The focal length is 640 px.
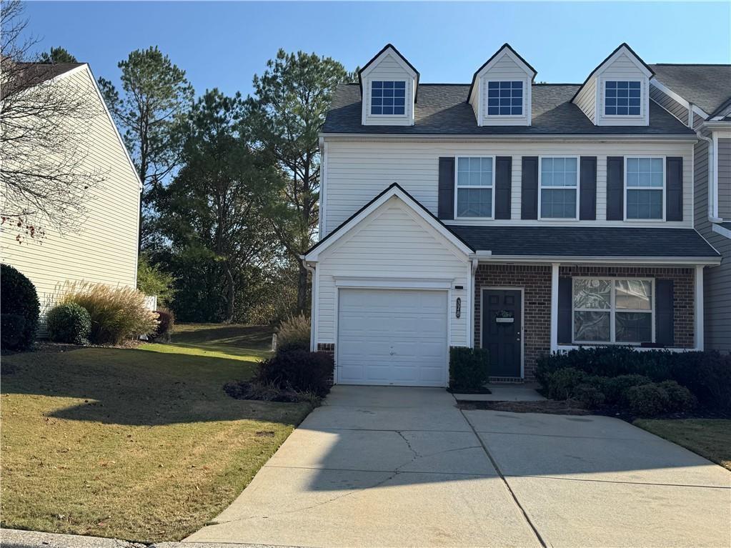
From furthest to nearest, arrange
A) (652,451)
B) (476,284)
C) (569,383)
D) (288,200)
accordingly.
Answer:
(288,200) > (476,284) > (569,383) > (652,451)

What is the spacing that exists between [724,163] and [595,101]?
3555 mm

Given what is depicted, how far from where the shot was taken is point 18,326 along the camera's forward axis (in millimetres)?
13281

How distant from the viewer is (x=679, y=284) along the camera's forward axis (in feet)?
51.7

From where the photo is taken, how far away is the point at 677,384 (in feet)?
39.2

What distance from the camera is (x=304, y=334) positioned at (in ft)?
53.7

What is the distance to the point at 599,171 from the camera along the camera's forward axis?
1645cm

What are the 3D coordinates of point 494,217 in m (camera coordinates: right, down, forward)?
(3.30, -1.45, 16.52)

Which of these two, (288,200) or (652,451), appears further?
(288,200)

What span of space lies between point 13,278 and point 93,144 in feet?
25.8

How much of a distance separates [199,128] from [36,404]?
27305 mm

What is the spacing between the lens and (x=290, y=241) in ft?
114

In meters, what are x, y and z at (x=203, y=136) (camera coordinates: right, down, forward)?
(-8.70, -7.36, 34.53)

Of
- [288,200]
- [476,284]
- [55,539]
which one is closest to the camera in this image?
[55,539]

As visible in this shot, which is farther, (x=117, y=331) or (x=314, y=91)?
(x=314, y=91)

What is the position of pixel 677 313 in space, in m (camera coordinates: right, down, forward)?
(7.57, 0.95, 15.64)

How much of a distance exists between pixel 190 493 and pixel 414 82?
13.8m

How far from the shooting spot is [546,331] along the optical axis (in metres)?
15.8

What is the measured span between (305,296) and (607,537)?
29220mm

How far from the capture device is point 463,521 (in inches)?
225

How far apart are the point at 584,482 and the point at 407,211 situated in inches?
334

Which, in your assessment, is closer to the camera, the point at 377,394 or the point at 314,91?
the point at 377,394

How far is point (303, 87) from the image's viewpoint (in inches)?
1359
